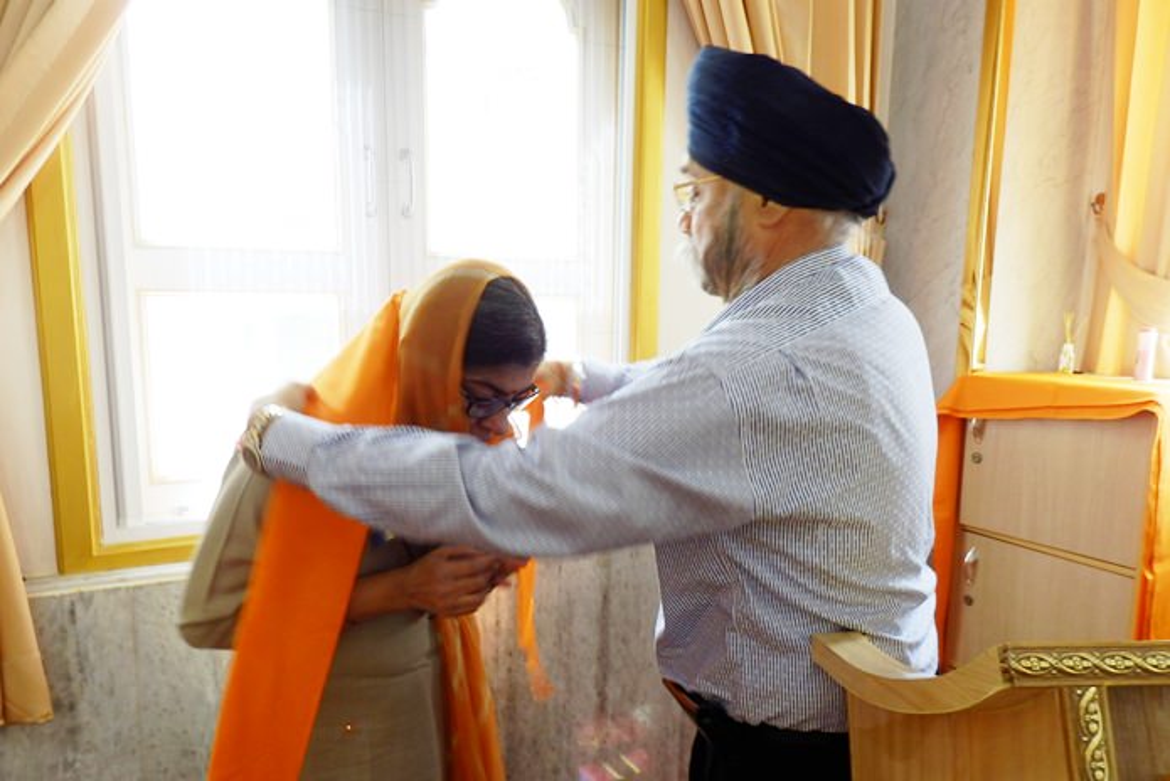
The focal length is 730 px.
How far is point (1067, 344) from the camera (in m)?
2.094
